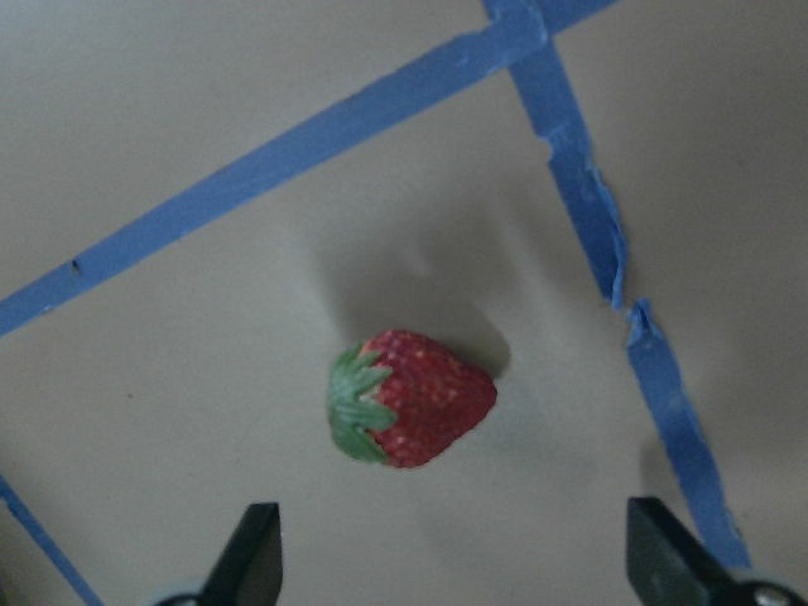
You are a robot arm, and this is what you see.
(1) How far should the hand move laterally to line up with the small red green-capped strawberry seen at (405,398)? Report lengths in millimetres.
Solution: Left by 12 mm.
(2) on the wrist cam picture how far up or down is the small red green-capped strawberry seen at (405,398) from where the fingers aim
Report lengths in millimetres.
Solution: Up by 38 mm.
